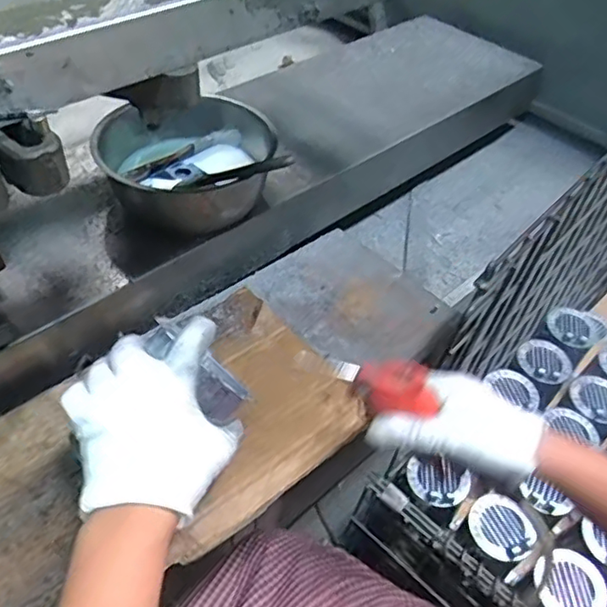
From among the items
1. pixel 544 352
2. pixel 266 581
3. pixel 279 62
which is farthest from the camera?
pixel 279 62

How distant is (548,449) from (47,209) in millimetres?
544

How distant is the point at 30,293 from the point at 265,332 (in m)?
0.23

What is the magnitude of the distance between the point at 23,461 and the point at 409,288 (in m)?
0.42

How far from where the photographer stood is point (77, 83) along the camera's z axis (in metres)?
0.35

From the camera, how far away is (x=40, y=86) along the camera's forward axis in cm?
33.5

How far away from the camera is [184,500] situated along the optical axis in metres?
0.39

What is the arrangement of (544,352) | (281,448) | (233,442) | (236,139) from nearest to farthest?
(233,442) < (281,448) < (236,139) < (544,352)

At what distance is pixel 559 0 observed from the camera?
90.7 centimetres

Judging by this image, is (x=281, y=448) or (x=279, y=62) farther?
(x=279, y=62)

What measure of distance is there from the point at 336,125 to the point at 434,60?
259 millimetres

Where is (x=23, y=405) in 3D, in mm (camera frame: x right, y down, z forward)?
(-258, 94, 547)

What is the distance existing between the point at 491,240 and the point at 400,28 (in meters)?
0.47

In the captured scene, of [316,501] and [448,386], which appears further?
[316,501]

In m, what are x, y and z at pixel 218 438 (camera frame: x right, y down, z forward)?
(-0.063, 0.099, 0.437)

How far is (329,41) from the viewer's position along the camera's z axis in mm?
1239

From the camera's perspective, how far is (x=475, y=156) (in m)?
0.93

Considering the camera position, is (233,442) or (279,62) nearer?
(233,442)

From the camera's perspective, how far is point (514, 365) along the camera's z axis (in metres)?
0.94

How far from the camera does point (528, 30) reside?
3.343 feet

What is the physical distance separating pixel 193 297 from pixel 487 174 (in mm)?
511

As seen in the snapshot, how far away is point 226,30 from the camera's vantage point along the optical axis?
400 mm

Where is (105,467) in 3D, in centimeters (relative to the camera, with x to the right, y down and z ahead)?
(-12.8, 10.6, 38.4)
